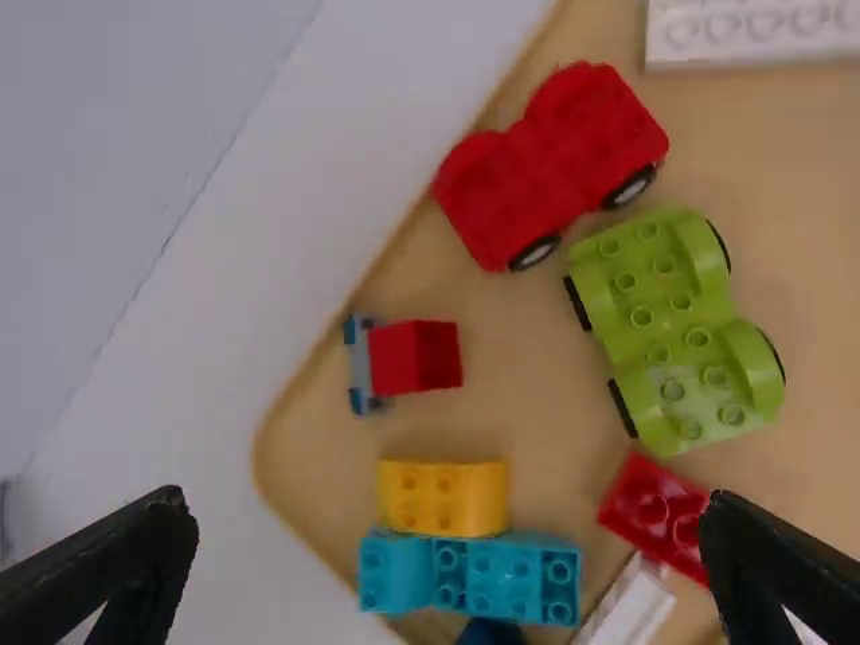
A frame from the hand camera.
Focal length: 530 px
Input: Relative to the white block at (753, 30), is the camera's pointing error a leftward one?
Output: Yes
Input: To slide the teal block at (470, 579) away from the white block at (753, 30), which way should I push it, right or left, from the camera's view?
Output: Left
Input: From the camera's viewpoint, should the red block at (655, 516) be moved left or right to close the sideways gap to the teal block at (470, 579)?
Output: Left
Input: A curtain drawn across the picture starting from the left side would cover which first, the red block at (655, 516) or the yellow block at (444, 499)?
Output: The yellow block
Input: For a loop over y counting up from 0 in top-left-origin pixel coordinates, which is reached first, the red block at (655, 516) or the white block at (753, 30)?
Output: The white block
